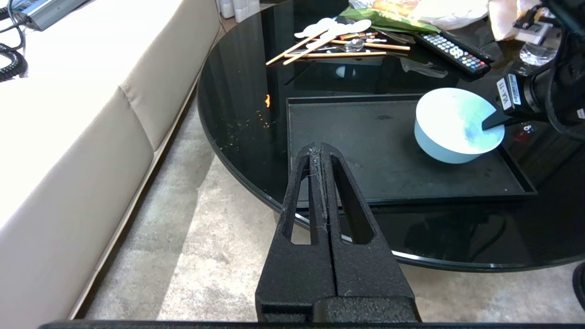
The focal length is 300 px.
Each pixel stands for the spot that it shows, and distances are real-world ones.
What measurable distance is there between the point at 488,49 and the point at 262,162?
0.635 meters

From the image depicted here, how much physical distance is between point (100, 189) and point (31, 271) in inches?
8.06

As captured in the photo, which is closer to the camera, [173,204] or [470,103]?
[470,103]

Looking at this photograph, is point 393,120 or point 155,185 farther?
point 155,185

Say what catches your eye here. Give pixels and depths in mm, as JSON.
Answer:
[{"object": "black tray", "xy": [365, 151], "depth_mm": 492}]

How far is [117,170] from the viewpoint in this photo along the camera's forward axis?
715 mm

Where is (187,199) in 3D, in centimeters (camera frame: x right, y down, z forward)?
(-34.8, 9.8, 94.8)

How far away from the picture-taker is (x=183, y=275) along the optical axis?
2.596ft

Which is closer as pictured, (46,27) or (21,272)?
(21,272)

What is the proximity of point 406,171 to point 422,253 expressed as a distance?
137 mm

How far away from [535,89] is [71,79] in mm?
903

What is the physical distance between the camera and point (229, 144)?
50.3cm

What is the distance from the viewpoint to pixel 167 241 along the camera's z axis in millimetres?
855

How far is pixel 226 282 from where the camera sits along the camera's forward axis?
0.776m

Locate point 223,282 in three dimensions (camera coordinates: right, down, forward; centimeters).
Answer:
(-19.2, 29.8, 77.8)

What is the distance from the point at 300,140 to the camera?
50.9 cm

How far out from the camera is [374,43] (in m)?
0.726

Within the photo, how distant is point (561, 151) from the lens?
49.6 centimetres
